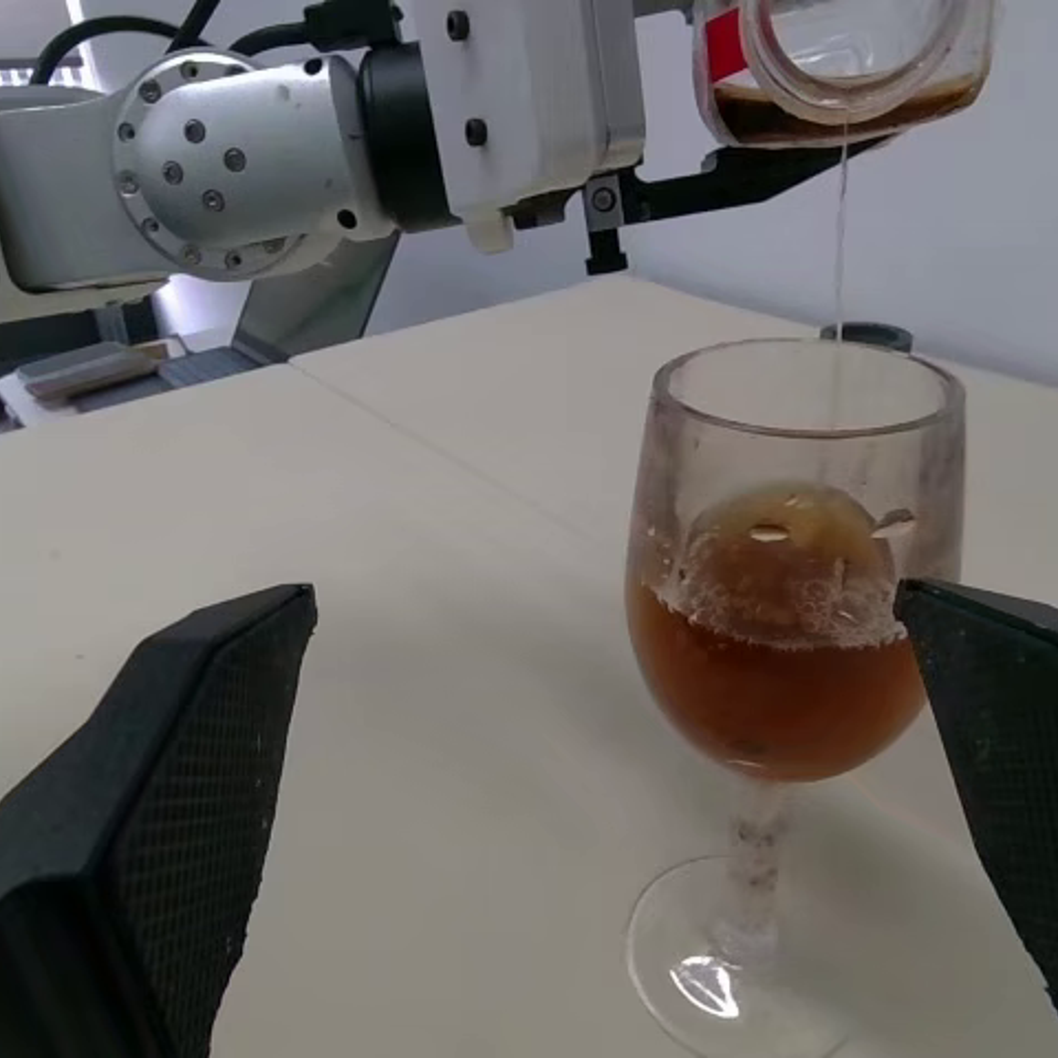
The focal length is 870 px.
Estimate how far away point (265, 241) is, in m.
0.240
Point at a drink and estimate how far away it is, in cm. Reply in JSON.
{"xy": [774, 651], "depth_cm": 16.9}
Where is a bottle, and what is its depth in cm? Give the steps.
Location: (787, 71)
Endpoints: (695, 73), (986, 73)
Span in the image = 986 - 695 = 291 px
Physical span ≈ 6.1 cm
Distance = focal length · physical span / span in the image = 870 · 6.1 / 291 = 18.2 cm
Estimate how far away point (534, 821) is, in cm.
29.0
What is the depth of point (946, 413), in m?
0.170
